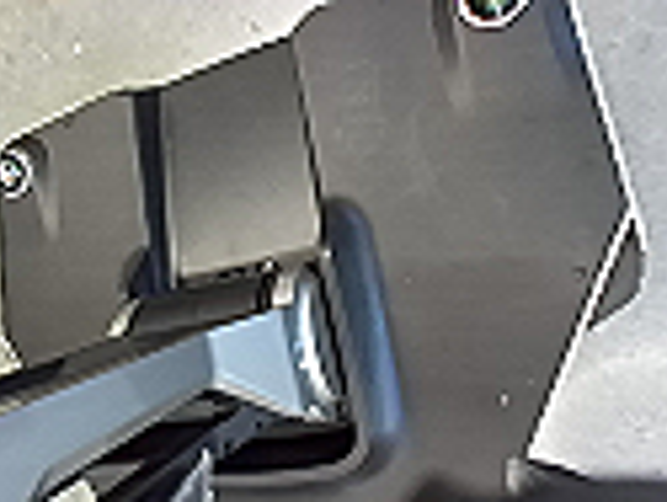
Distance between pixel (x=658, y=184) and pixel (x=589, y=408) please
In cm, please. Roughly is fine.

29 centimetres.

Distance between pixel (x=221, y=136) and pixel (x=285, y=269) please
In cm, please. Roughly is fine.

22 centimetres.

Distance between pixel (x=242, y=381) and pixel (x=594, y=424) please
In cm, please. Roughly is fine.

54 centimetres.

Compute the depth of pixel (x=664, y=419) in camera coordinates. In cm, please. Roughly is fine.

61 centimetres.

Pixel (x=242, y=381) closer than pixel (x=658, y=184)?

Yep.

